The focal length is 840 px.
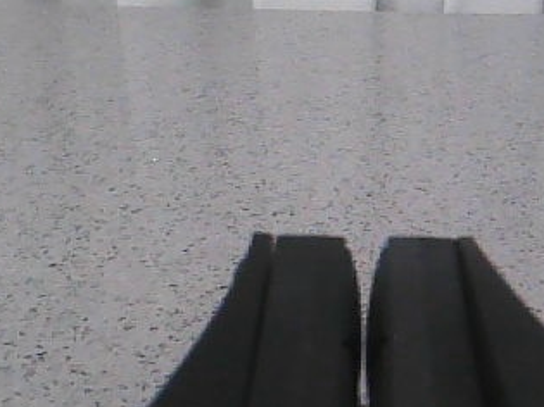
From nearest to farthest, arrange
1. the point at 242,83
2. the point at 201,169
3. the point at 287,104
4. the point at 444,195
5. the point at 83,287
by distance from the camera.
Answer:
the point at 83,287 → the point at 444,195 → the point at 201,169 → the point at 287,104 → the point at 242,83

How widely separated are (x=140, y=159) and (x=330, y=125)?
10.4 centimetres

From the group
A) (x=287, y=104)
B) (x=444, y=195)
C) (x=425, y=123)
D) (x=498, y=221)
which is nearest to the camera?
(x=498, y=221)

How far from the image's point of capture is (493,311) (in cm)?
9.4

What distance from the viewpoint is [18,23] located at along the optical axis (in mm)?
695

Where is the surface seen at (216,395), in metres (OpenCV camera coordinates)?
(-0.005, 0.018, 0.083)

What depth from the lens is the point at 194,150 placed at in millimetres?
434

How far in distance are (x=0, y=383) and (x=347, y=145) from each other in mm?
214

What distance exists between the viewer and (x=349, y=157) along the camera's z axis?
418mm

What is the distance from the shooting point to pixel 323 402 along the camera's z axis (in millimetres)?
84

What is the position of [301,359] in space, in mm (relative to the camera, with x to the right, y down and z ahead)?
(3, 16, 91)

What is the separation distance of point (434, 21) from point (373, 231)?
0.374 m

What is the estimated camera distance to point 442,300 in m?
0.102

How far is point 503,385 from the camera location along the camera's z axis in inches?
3.13

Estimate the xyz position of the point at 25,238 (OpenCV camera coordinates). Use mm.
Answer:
(-98, 13, 358)

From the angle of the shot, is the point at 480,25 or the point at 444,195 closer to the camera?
the point at 444,195

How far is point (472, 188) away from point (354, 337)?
295 mm

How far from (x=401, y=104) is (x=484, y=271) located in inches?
15.37

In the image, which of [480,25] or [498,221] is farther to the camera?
[480,25]

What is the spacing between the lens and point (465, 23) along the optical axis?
26.11 inches

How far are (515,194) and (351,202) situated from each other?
2.90 inches

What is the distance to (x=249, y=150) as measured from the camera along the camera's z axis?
1.414ft

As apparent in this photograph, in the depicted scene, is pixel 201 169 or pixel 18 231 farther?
pixel 201 169
